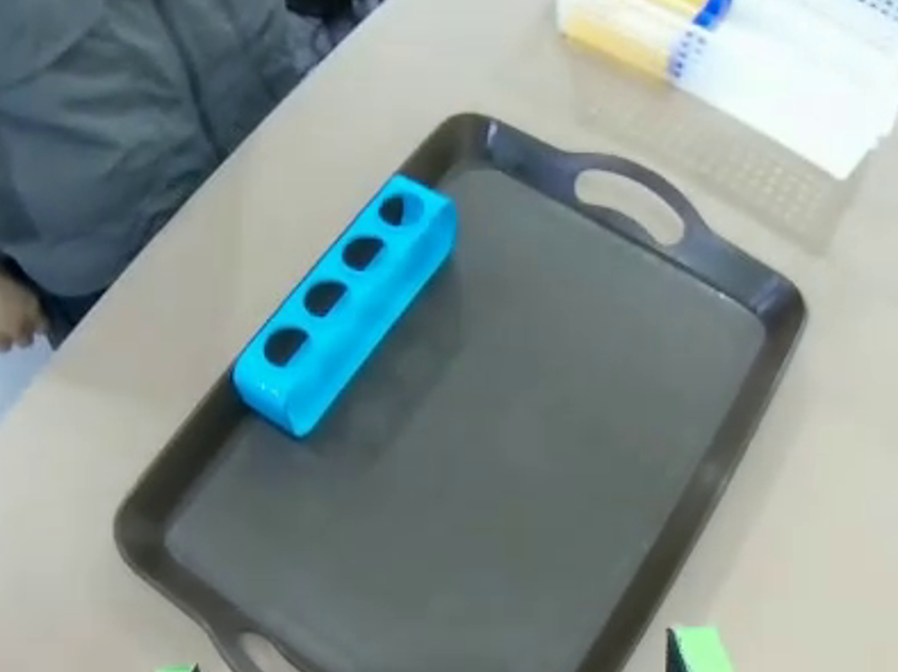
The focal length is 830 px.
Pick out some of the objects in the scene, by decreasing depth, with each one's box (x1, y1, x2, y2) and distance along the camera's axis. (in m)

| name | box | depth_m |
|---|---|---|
| yellow object | [563, 16, 668, 82] | 0.588 |
| blue block with holes | [232, 175, 458, 437] | 0.461 |

